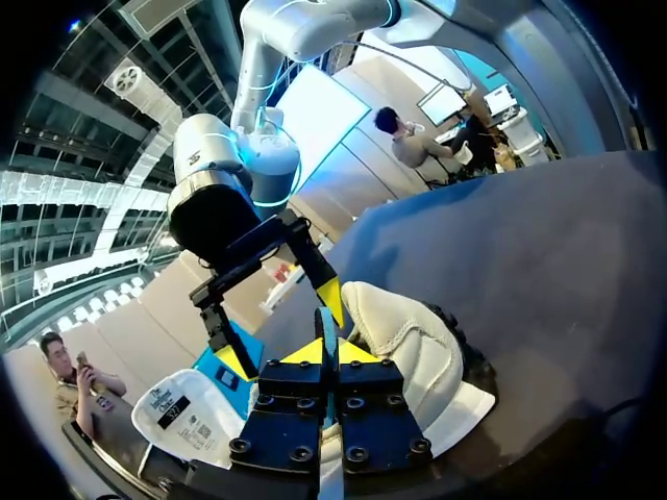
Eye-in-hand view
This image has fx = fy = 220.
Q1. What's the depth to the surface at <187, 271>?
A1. 231 centimeters

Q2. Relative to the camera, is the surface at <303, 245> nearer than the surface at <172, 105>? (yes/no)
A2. yes

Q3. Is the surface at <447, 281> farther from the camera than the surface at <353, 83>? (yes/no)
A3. no

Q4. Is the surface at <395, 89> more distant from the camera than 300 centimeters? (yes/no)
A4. no

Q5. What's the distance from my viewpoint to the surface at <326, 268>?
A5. 17 centimeters

